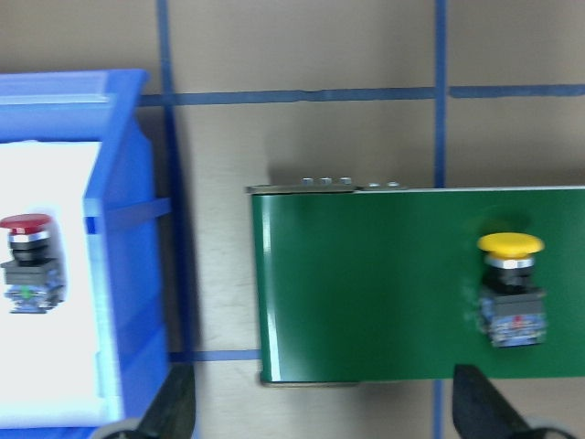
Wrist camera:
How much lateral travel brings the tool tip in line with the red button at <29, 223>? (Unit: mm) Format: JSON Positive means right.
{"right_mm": -221}
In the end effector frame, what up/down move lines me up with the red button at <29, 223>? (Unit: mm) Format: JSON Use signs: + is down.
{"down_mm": -36}
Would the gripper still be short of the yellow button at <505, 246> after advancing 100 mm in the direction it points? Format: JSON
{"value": true}
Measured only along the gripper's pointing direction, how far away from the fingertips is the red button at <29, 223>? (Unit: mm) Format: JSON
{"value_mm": 173}
